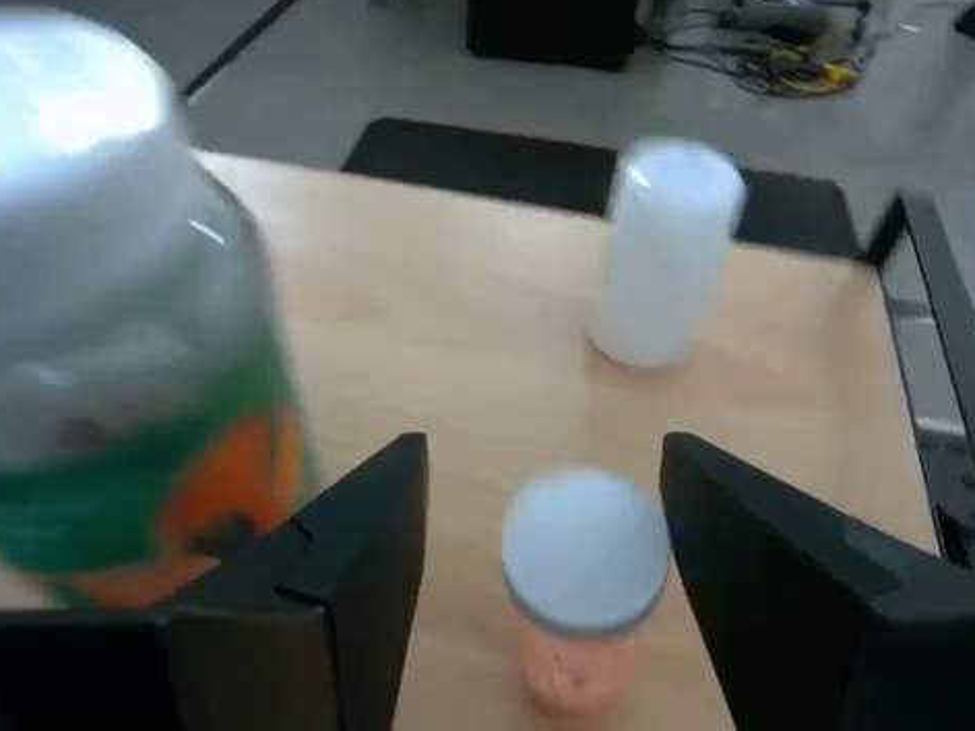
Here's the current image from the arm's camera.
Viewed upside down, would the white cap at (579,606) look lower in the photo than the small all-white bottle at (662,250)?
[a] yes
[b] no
b
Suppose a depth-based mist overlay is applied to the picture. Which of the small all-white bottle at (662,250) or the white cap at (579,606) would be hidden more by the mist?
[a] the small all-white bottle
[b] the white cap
a
